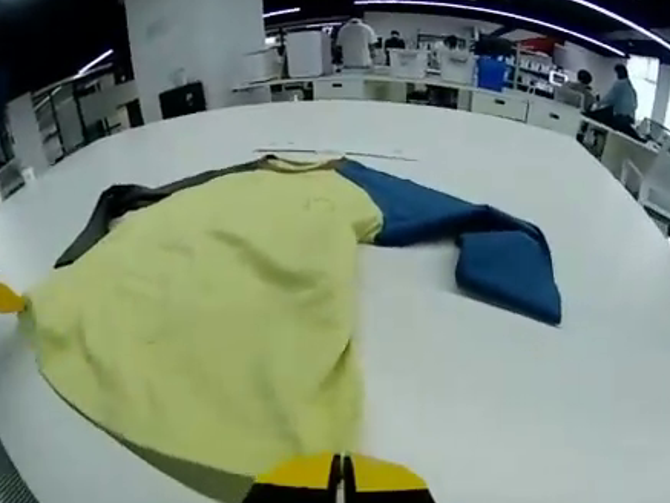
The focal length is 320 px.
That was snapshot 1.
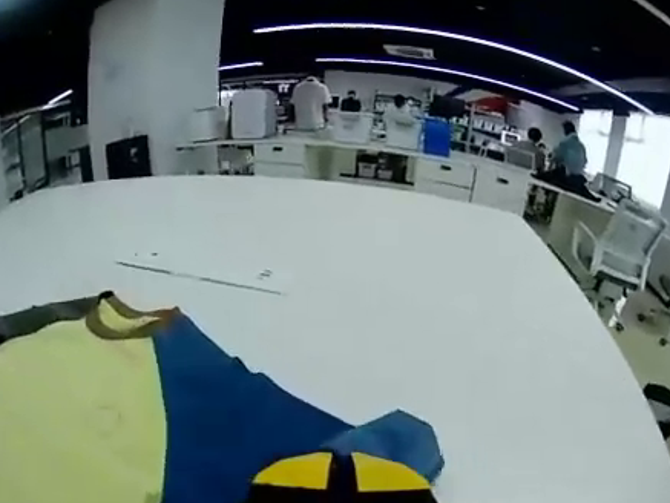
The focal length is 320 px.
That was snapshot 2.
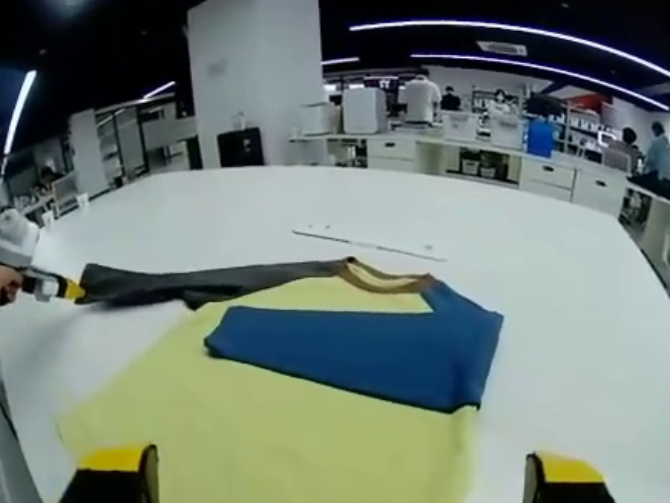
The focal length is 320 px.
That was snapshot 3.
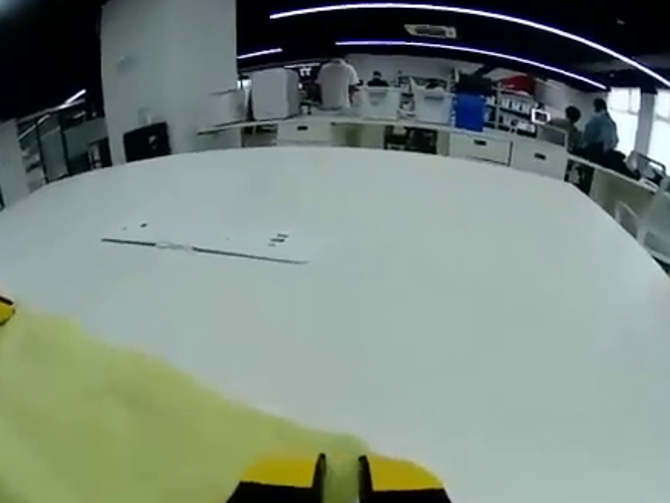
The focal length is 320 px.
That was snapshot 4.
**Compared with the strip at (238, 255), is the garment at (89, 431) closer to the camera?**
yes

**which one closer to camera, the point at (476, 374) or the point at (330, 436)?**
point at (330, 436)

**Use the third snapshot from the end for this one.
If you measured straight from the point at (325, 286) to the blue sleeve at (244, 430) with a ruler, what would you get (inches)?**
8.4

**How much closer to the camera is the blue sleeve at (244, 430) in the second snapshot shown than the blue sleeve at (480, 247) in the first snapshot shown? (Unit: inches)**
2.2

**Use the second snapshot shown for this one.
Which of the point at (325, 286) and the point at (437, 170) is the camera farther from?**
point at (437, 170)

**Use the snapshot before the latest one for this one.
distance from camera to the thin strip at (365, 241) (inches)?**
21.4

